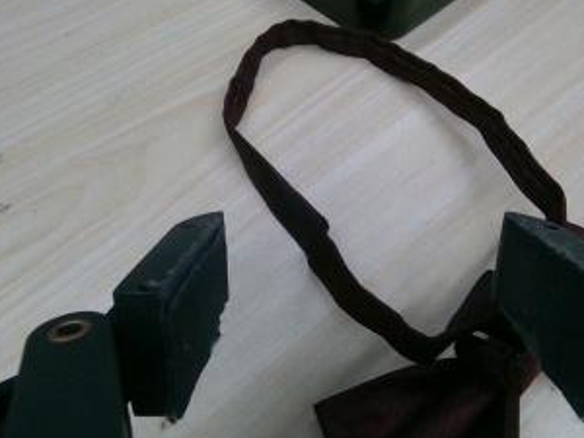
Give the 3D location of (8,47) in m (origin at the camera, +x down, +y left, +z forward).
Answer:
(-0.088, 0.144, 0.224)

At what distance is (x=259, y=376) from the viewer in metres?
0.137

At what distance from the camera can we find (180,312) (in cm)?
7.3

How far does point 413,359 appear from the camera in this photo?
13.4 centimetres

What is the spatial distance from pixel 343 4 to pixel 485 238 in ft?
0.432

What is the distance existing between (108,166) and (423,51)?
0.510ft

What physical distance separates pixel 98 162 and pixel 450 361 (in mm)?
158

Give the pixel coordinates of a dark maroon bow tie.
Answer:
[438, 405]

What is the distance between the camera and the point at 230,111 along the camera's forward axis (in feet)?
0.612

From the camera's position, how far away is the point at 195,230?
0.298 feet

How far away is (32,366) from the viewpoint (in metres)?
0.061

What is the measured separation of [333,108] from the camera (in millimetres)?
189

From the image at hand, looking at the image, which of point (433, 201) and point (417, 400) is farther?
point (433, 201)

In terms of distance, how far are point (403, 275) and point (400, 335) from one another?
0.022 meters

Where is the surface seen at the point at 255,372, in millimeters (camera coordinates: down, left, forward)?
(50, 11, 138)

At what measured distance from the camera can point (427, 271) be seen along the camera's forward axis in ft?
0.489

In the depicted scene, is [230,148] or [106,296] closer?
[106,296]
